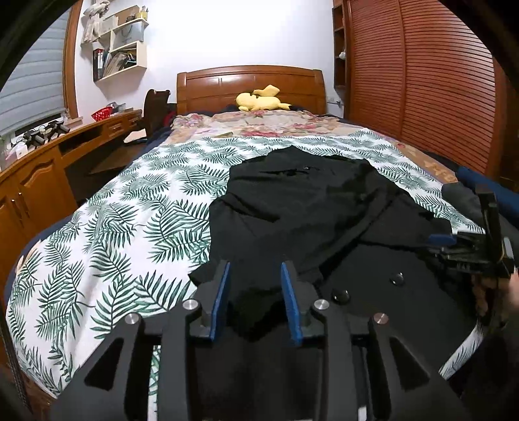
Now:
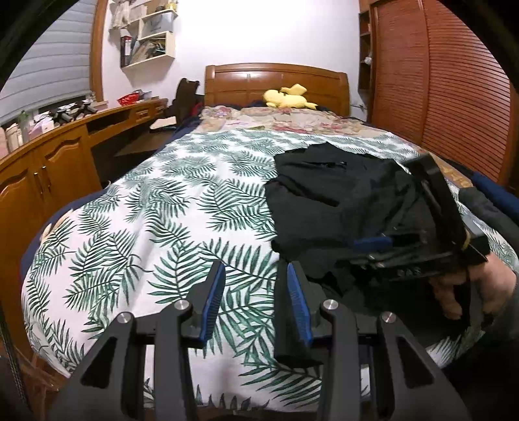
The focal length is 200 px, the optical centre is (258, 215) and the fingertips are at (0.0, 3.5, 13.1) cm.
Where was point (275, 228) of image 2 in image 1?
[210, 258]
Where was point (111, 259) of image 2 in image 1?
[67, 292]
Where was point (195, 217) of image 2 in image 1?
[139, 246]
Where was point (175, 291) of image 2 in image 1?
[109, 328]
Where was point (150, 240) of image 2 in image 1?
[93, 276]
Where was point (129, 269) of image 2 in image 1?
[74, 306]
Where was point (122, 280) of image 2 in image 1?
[70, 315]
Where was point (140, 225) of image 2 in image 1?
[88, 259]
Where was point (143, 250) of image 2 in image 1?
[86, 286]
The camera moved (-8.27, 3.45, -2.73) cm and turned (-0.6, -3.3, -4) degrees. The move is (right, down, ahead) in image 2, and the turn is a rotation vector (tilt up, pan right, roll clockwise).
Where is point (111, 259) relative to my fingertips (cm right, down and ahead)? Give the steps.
Match in image 1: (67, 292)
Lens distortion: too large to triangulate
Depth ~ 23.5 cm
Right of the camera ~ -21.9 cm
Down from the camera ~ 6.6 cm
From the fingertips = (right, down, depth) - fingertips = (-21.9, 6.6, 23.5) - (0.0, 3.5, 13.1) = (-21.9, 3.1, 10.4) cm
Is that point where the fingertips would close? no
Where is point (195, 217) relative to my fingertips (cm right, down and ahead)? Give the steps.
Match in image 1: (139, 246)
Lens distortion: too large to triangulate
Depth ~ 33.9 cm
Right of the camera ~ -11.1 cm
Down from the camera ~ 0.3 cm
From the fingertips = (right, down, depth) - fingertips = (-11.1, 0.3, 33.9) - (0.0, 3.5, 13.1) = (-11.1, -3.2, 20.8) cm
Is that point where the fingertips would close? no
